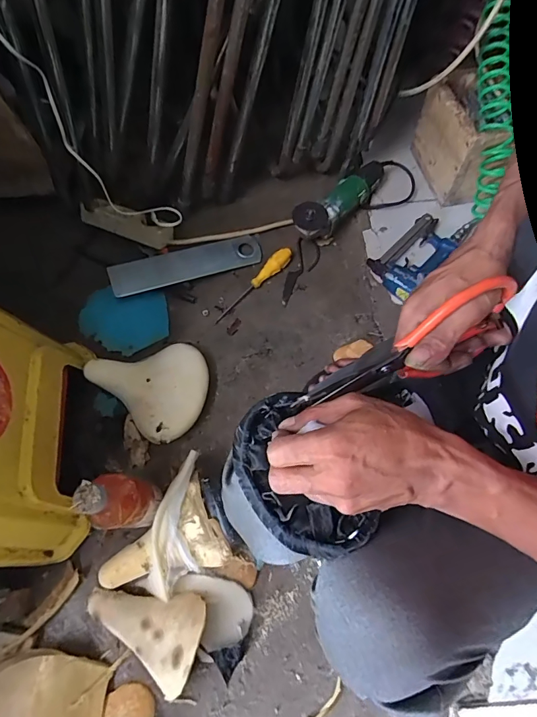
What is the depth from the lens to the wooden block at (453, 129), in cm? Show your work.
Edges: (425, 94), (475, 190)
Real size across the view ≈ 23.0 cm
Size in pixels = sqrt((475 - 425)^2 + (190 - 94)^2) = 108 px
Focal length ≈ 410 px
Depth = focal length * real size / size in pixels = 410 * 23.0 / 108 = 87.3 cm
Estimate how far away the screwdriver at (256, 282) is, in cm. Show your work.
Edges: (216, 323), (290, 249)
Real size across the view ≈ 21.3 cm
Size in pixels = sqrt((290 - 216)^2 + (323 - 249)^2) = 105 px
Depth = focal length * real size / size in pixels = 410 * 21.3 / 105 = 83.2 cm
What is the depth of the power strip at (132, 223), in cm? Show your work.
Edges: (80, 207), (172, 240)
Real size across the view ≈ 20.2 cm
Size in pixels = sqrt((172 - 80)^2 + (240 - 207)^2) = 98 px
Depth = focal length * real size / size in pixels = 410 * 20.2 / 98 = 84.5 cm
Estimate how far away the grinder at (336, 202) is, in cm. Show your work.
Edges: (295, 228), (384, 175)
Real size across the view ≈ 22.2 cm
Size in pixels = sqrt((384 - 295)^2 + (228 - 175)^2) = 104 px
Depth = focal length * real size / size in pixels = 410 * 22.2 / 104 = 87.5 cm
